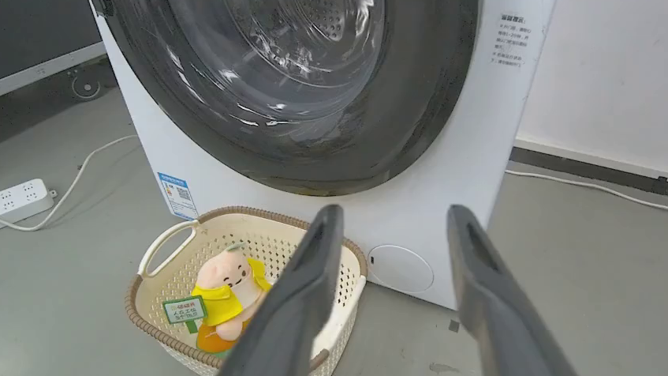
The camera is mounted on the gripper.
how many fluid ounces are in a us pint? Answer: there are 16 us fluid ounces in a us pint.
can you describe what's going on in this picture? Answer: a gripper is reaching toward a white front-loading washer or dryer standing on a grey floor. in front of the machine there's a cream basket with a plush toy in a yellow top inside. some white cables run along the floor on either side.
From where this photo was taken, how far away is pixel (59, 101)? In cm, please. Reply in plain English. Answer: Approximately 136.2 centimeters.
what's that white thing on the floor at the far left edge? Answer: a power strip
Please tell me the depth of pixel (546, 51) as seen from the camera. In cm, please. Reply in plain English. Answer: 80.0 centimeters from the camera.
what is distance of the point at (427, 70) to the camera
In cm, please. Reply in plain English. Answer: The depth is 36.4 centimeters.
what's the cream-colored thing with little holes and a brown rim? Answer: it's a laundry-style basket with handles.
